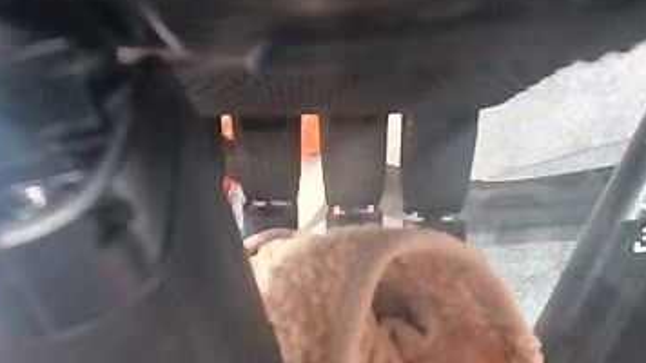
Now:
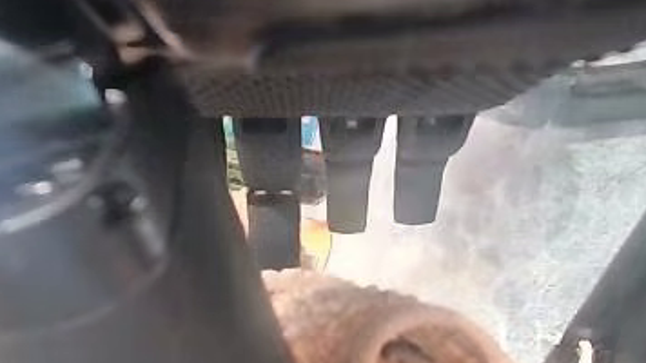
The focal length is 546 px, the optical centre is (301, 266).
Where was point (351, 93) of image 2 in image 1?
on the gripper
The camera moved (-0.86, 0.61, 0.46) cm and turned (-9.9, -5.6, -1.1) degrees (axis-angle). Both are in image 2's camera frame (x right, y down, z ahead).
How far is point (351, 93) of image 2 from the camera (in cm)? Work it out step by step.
Same point in image 1: it moves with the camera, so can't triangulate
Depth by eye ≈ 6.6 cm
